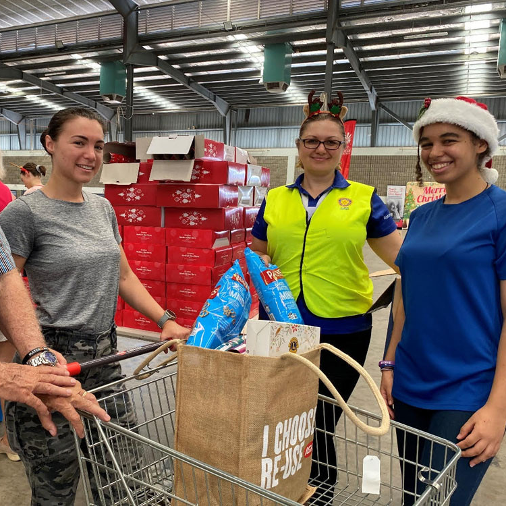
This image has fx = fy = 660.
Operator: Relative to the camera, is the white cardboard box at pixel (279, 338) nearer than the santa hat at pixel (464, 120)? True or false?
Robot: True
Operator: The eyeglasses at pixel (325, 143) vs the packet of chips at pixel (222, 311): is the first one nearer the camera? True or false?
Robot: False
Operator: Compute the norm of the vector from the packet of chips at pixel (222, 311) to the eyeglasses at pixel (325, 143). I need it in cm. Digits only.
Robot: 94.2
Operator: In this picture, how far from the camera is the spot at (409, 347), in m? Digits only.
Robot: 2.058
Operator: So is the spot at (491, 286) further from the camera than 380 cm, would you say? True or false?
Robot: False
